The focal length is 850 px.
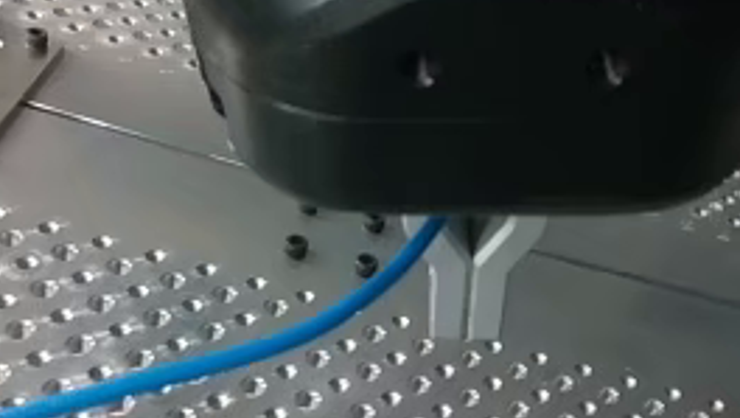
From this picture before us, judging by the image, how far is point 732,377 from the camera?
367 mm

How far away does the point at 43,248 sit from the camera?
1.057 ft

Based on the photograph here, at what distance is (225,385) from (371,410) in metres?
0.053

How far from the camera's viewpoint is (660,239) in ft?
1.415

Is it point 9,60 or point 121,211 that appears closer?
point 121,211

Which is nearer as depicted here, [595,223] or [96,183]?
[96,183]

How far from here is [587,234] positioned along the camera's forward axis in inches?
16.48

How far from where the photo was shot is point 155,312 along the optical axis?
314 mm

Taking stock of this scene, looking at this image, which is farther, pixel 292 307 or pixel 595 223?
pixel 595 223

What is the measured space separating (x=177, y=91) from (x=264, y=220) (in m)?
0.093

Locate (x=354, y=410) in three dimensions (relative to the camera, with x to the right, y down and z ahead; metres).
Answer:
(-0.006, 0.073, 0.303)

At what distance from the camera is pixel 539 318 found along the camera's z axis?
363 mm

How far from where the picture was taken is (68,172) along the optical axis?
35.8 cm

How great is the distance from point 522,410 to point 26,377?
0.583 feet

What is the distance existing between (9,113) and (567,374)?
0.257 meters

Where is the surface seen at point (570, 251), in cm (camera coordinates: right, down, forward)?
(9.6, 2.0, 40.5)

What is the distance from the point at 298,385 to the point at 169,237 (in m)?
0.085

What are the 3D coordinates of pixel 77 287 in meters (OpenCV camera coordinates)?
(-0.106, 0.029, 0.312)

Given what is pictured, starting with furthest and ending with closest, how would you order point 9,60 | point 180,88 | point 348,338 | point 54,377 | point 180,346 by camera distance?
point 180,88, point 9,60, point 348,338, point 180,346, point 54,377

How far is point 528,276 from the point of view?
1.255 ft

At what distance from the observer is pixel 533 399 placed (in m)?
0.327

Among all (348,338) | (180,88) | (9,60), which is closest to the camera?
(348,338)

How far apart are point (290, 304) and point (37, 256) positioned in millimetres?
94
